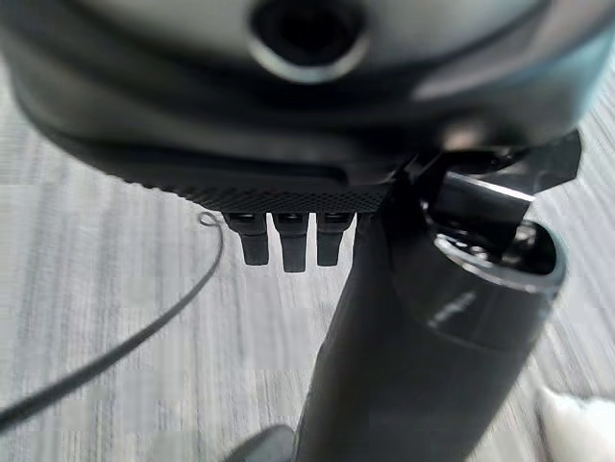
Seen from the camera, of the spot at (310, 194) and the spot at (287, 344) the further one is the spot at (287, 344).
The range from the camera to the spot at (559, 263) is 59 millimetres.
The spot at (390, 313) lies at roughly 75 millimetres from the camera.
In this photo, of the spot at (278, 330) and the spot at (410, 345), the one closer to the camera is the spot at (410, 345).
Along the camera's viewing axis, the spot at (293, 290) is 634 millimetres out.
